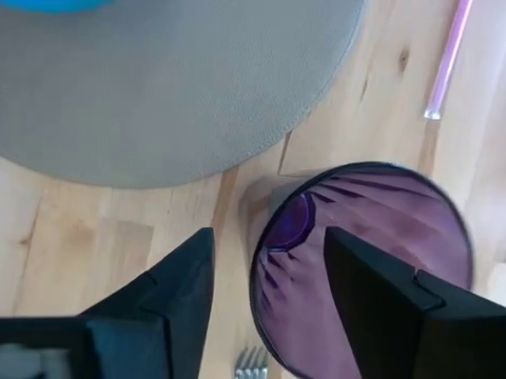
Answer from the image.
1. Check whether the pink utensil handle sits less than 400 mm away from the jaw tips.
yep
